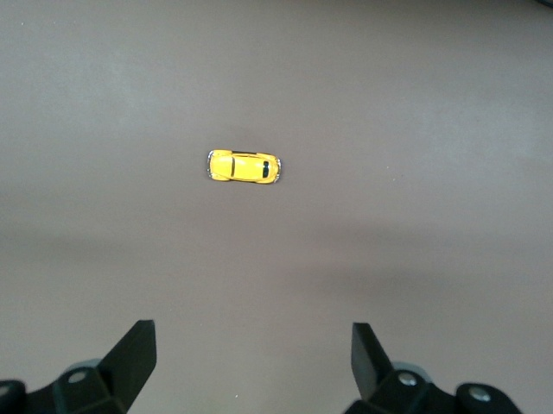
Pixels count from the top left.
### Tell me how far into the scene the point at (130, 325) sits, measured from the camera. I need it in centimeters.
56.6 cm

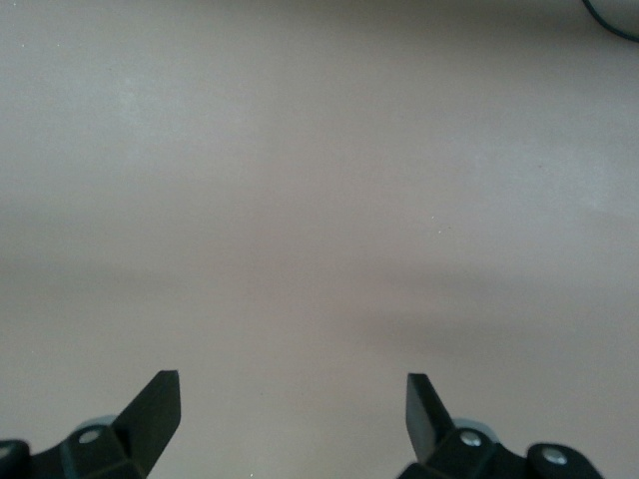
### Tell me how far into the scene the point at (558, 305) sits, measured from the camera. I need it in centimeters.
56.9 cm

